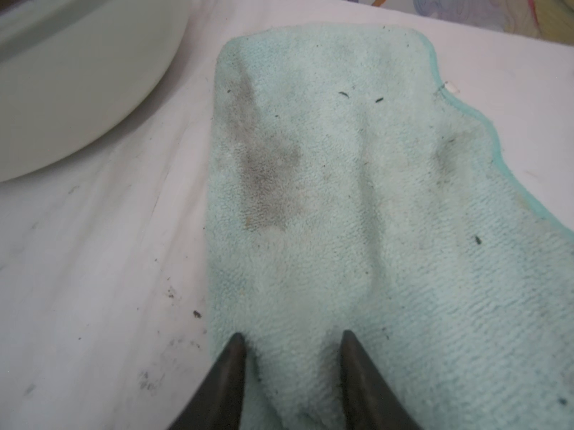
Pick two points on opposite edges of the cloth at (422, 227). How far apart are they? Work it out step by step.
True size ~ 16.4 cm
Endpoints: (206, 227), (563, 227)
Size in pixels = 563 - 206 = 357 px
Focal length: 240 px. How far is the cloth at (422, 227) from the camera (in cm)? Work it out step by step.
Depth = focal length * true size / size in pixels = 240 * 16.4 / 357 = 11.0 cm
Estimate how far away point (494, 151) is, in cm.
12.5
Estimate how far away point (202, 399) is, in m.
0.06
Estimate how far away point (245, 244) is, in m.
0.12
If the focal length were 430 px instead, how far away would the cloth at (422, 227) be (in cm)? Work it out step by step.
Depth = focal length * true size / size in pixels = 430 * 16.4 / 357 = 19.8 cm
